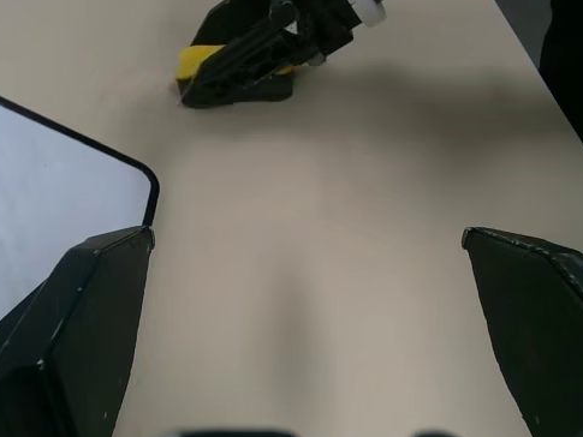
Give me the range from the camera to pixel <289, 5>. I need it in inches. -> Approximately 9.1 inches.
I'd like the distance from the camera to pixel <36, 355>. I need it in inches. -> Depth: 2.3 inches.
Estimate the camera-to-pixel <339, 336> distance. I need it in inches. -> Roughly 8.1 inches.
